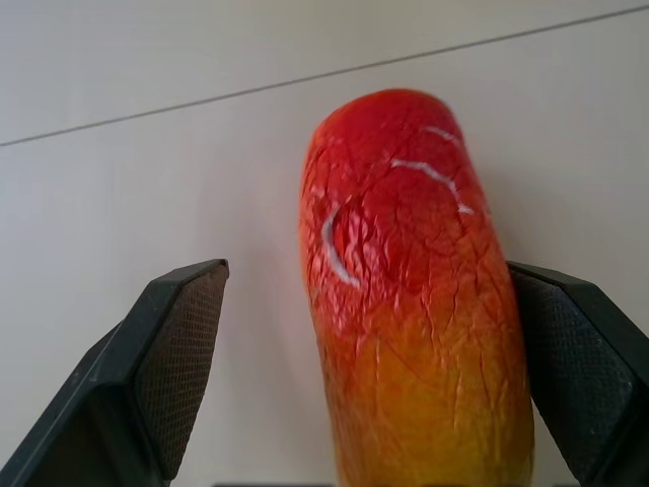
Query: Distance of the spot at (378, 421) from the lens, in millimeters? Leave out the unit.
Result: 68
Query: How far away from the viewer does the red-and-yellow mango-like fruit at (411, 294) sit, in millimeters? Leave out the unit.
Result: 73
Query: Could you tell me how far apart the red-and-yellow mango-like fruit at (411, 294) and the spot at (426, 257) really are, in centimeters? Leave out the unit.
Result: 0.8
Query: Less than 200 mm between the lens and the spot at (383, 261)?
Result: Yes.
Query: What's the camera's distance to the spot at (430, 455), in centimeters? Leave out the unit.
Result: 6.5
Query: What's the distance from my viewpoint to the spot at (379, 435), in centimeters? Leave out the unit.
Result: 6.8
